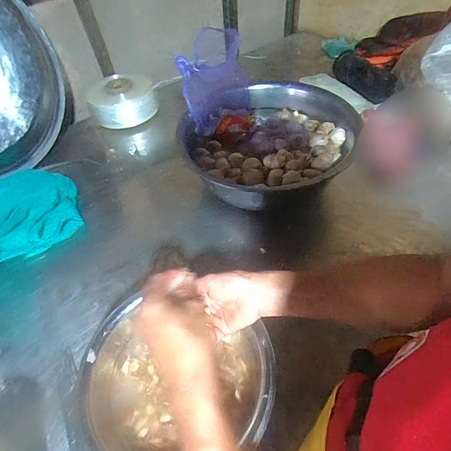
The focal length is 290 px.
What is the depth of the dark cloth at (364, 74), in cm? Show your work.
Opposite edges: (335, 59), (392, 94)
Physical span: about 24.2 cm
Span in the image = sqrt((392 - 335)^2 + (94 - 59)^2) = 67 px
Depth = focal length * physical span / span in the image = 290 * 24.2 / 67 = 104.7 cm
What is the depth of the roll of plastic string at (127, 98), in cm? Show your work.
Opposite edges: (86, 100), (158, 100)
Physical span: about 26.0 cm
Span in the image = 158 - 86 = 72 px
Depth = focal length * physical span / span in the image = 290 * 26.0 / 72 = 104.7 cm
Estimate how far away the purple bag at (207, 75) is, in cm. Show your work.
Opposite edges: (231, 28), (201, 135)
Physical span: about 29.7 cm
Span in the image = sqrt((231 - 201)^2 + (135 - 28)^2) = 111 px
Depth = focal length * physical span / span in the image = 290 * 29.7 / 111 = 77.6 cm
